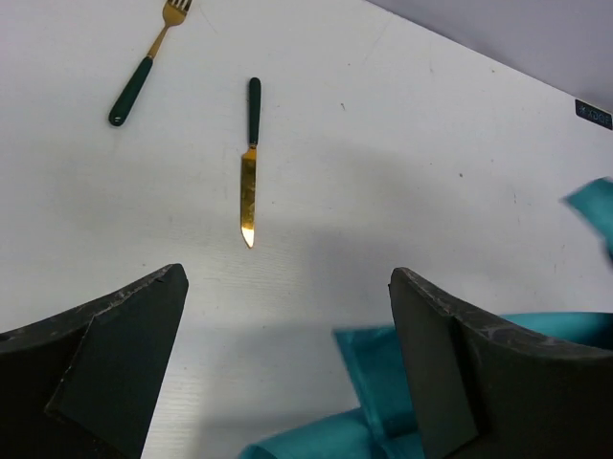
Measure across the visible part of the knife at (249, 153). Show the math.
Physical size ≈ 19.0 cm
Endpoints: (246, 242), (253, 77)
Apparent size = √((253 - 246)² + (242 - 77)²) = 165 px
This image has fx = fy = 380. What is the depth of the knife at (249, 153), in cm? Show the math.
Distance from the camera = focal length · physical size / apparent size = 380 · 19.0 / 165 = 43.8 cm
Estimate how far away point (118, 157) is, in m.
0.371
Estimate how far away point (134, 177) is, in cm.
37.4
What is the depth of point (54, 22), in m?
0.365
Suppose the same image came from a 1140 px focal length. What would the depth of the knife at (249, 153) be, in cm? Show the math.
Distance from the camera = focal length · physical size / apparent size = 1140 · 19.0 / 165 = 131.3 cm
